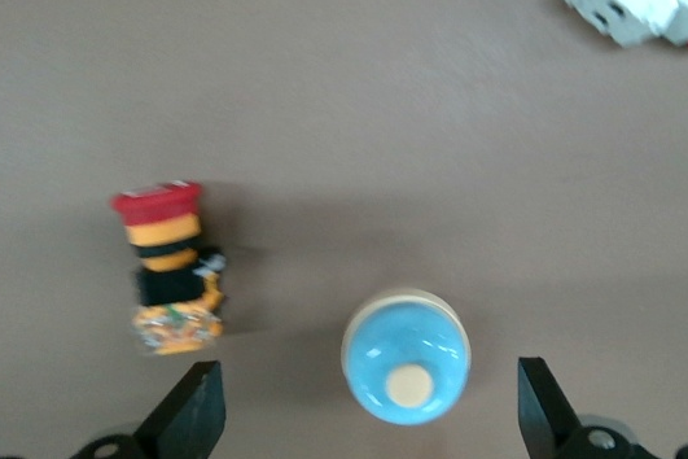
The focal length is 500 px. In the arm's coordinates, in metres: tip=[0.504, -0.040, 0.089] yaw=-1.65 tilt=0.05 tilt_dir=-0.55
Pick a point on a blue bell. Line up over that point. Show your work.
Blue bell: at (404, 357)
Spot straight below the gripper: (375, 289)
Error right in the picture ≈ 0.014 m
Error up in the picture ≈ -0.022 m
Picture right, in the arm's axes = (cos(yaw), sin(yaw)) = (cos(-1.65), sin(-1.65)) = (-0.079, -0.997)
Picture up, in the arm's axes = (-sin(yaw), cos(yaw)) = (0.997, -0.079)
Move = error right × picture right + error up × picture up = 0.014 × (-0.079, -0.997) + (-0.022) × (0.997, -0.079) = (-0.023, -0.012) m
Goal = tip + move = (0.504, -0.040) + (-0.023, -0.012) = (0.481, -0.052) m
Distance to move = √((-0.023)² + (-0.012)²) = 0.026 m
Lined up to begin with (within 0.02 m)? 0.026 ≥ 0.02, so no
